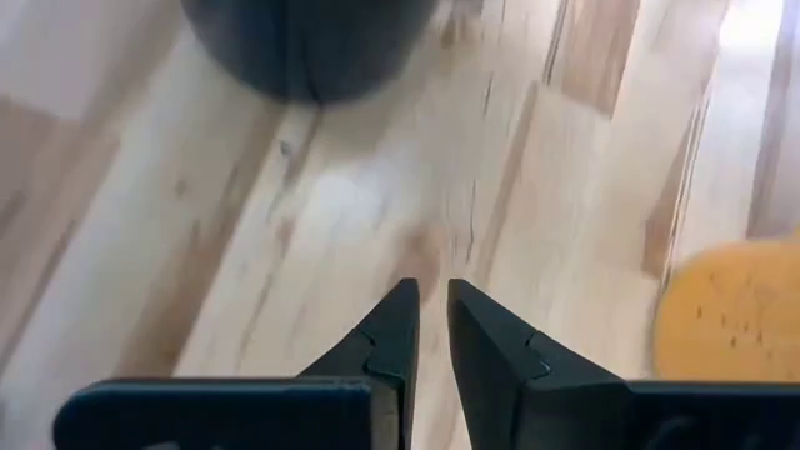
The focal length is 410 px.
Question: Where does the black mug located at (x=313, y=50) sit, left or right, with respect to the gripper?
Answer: left

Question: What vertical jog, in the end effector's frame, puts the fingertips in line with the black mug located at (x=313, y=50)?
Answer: up: 6.6 cm

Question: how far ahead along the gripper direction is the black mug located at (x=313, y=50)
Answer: 6.6 cm

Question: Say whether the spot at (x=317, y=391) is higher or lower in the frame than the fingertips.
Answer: lower

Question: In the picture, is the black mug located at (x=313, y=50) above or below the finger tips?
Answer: above

